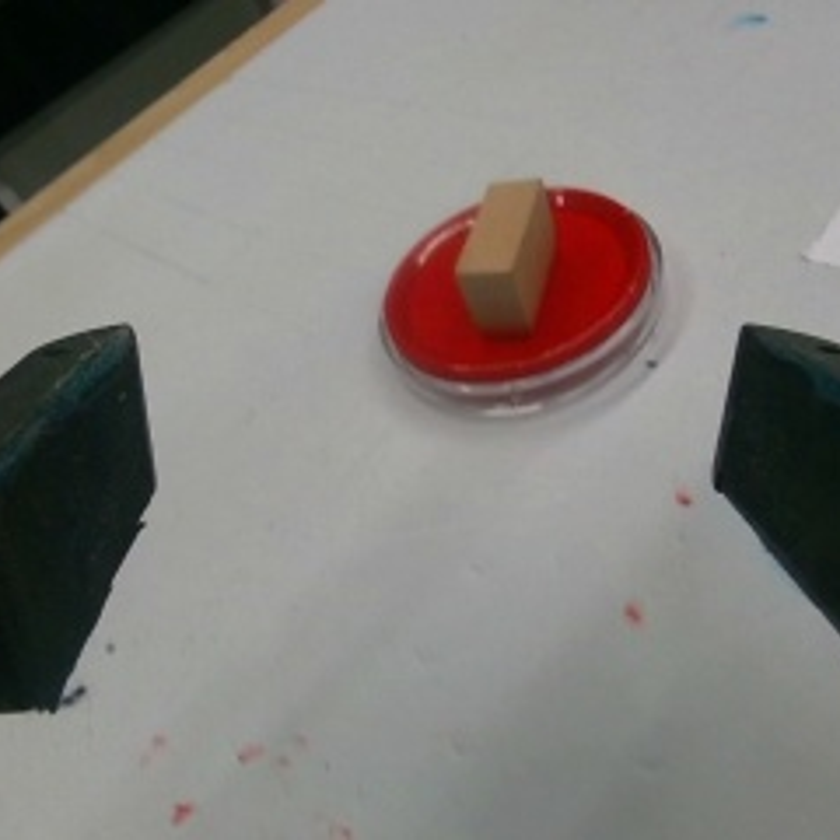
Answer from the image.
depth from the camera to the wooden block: 184 millimetres
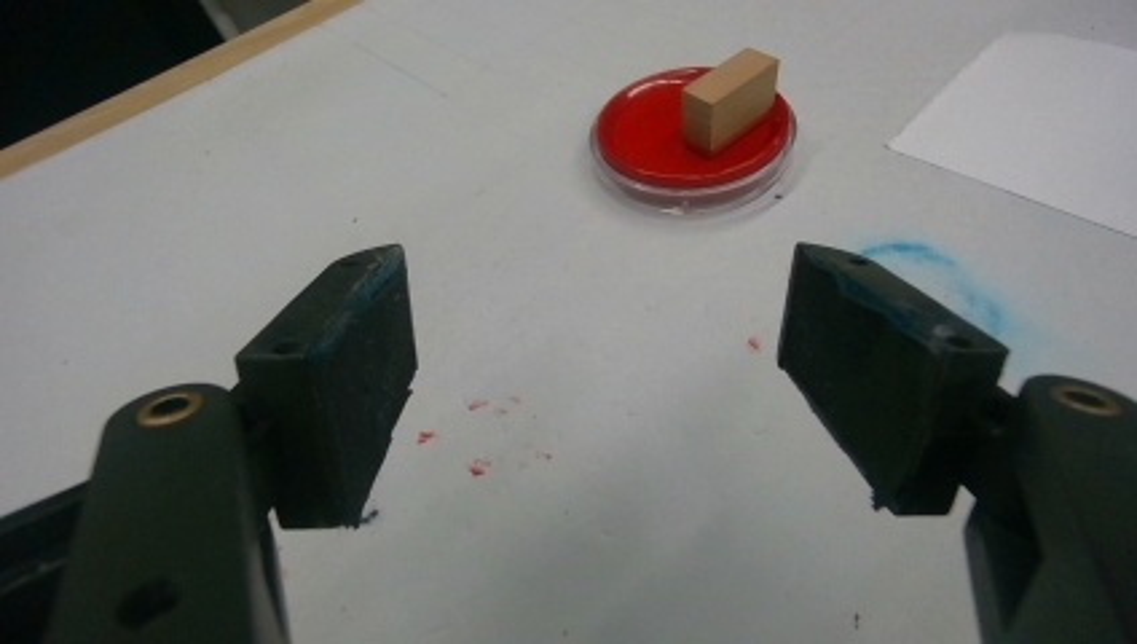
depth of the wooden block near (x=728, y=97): 202 millimetres
